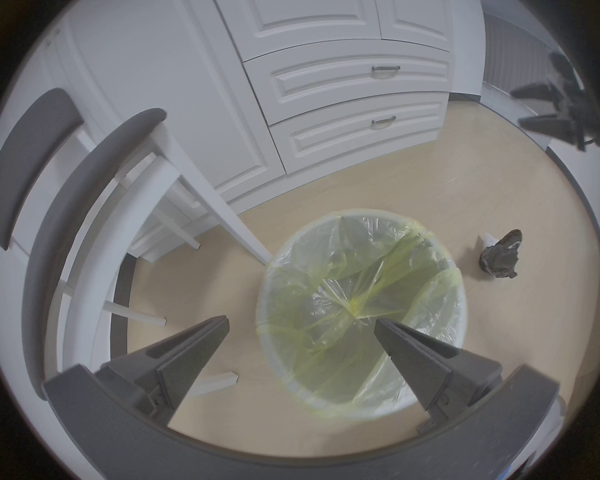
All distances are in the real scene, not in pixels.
[request] Judging from the image, how far is pixel (281, 127) from pixel (288, 176)?
[reply] 182 millimeters.
[request] Distance from pixel (260, 375) to pixel (312, 157)?
[reply] 669 millimeters.
[request] which is deeper pixel (281, 127) or pixel (260, 375)
[reply] Pixel (281, 127).
[request] Identify whichever of pixel (354, 245) and pixel (278, 158) lies farther from the camera.
[reply] Pixel (278, 158).
[request] Estimate the camera's range to pixel (172, 180).
[reply] 166 millimeters.
[request] From where this photo was taken, how far away is pixel (312, 157)?
[reply] 521 millimeters.
